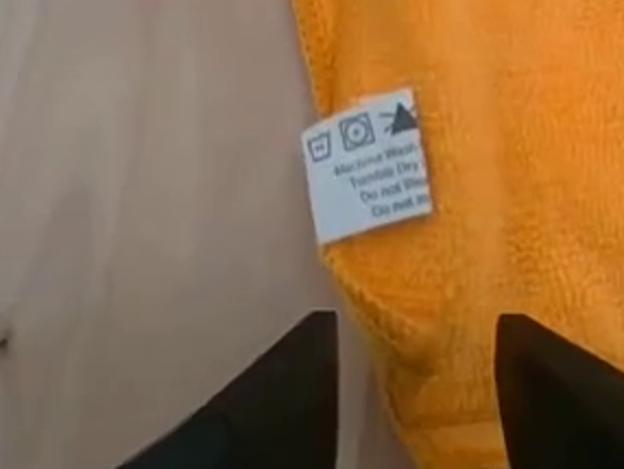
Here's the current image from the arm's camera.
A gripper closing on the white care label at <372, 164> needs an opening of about 21 mm.
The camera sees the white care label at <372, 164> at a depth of 123 mm.
